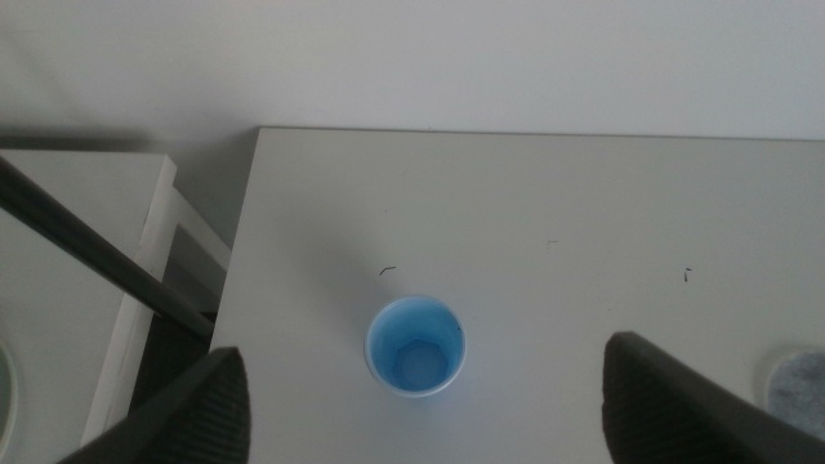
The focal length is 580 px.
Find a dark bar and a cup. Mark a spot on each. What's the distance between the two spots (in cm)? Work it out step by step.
Dark bar: at (89, 251), depth ≈ 34.3 cm
Cup: at (415, 347), depth ≈ 48.6 cm
Offset in the image plane ≈ 20.9 cm
Depth offset = 48.6 - 34.3 = 14.3 cm
Distance = √(offset in the image plane² + depth offset²) = √(20.9² + 14.3²) = 25.3 cm
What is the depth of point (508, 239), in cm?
52.4
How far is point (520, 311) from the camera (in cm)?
49.3
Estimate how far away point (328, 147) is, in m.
0.583
